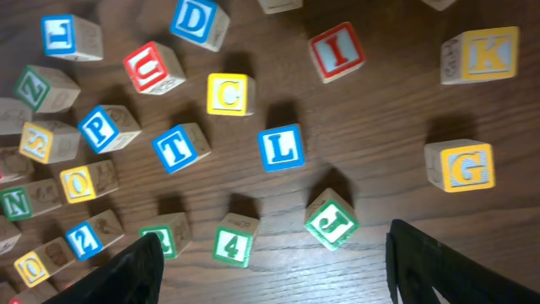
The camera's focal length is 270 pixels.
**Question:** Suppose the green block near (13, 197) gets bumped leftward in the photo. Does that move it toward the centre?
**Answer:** No

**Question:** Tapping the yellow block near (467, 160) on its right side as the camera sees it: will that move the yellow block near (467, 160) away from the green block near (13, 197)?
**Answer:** No

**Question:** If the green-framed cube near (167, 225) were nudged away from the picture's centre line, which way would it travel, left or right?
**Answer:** Left

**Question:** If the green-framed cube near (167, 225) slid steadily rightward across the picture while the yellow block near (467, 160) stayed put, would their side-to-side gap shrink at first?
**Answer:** Yes

